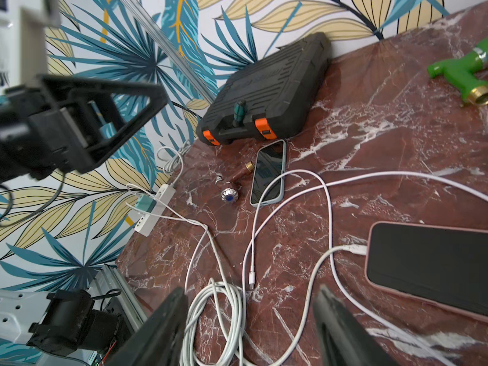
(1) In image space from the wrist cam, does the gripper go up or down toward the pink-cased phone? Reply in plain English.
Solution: The answer is down.
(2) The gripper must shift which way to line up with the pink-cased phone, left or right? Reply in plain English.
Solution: Looks like right.
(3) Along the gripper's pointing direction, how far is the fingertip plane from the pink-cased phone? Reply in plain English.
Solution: The pink-cased phone: 46mm.
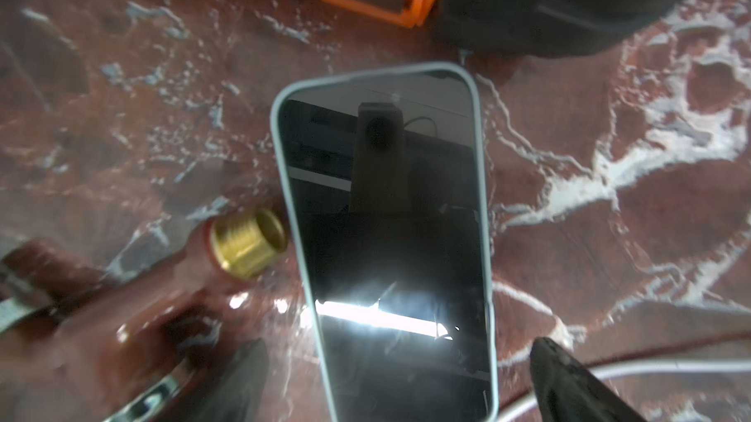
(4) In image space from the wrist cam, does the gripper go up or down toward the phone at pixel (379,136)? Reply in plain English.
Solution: The answer is up.
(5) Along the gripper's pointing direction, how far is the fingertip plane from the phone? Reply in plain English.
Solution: The phone: 37mm.
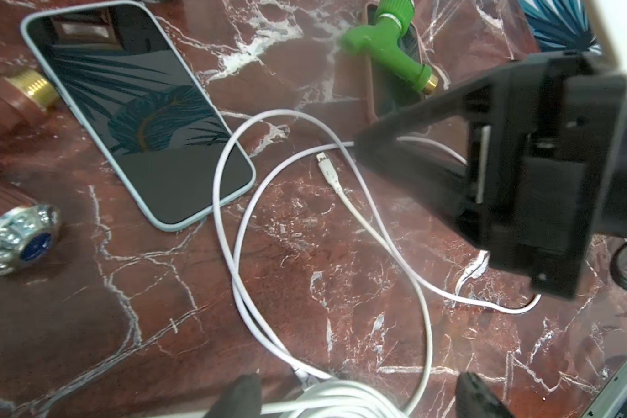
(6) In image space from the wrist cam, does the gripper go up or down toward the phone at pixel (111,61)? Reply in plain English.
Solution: The answer is up.
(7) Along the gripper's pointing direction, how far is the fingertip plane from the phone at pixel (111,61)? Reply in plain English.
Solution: The phone at pixel (111,61): 160mm.
